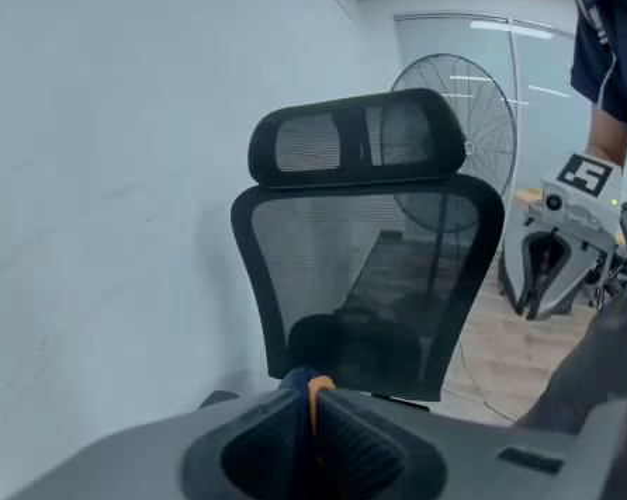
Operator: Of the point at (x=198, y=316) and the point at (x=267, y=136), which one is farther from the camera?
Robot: point at (x=198, y=316)
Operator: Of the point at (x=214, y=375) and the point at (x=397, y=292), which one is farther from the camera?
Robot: point at (x=214, y=375)
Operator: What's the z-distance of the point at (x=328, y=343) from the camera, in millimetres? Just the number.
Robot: 452
